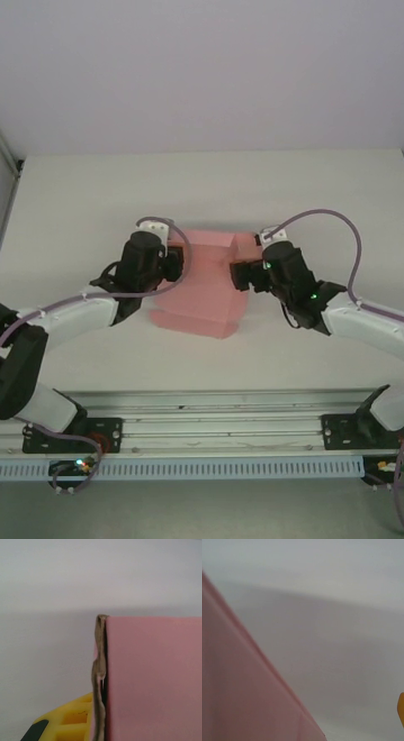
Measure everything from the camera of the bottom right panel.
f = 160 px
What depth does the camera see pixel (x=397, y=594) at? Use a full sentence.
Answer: From the lens, pixel (x=397, y=594) is about 26.6 centimetres away.
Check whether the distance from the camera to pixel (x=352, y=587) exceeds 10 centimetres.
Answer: yes
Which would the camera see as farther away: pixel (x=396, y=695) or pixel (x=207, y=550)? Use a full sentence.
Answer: Depth comparison of pixel (x=396, y=695) and pixel (x=207, y=550): the farther is pixel (x=207, y=550).
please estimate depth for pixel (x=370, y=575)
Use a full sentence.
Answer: Along the camera's viewing axis, pixel (x=370, y=575) is 29.7 centimetres out.
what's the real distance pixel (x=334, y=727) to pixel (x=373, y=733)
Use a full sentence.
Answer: Measured point to point, pixel (x=334, y=727) and pixel (x=373, y=733) are 4.2 centimetres apart.
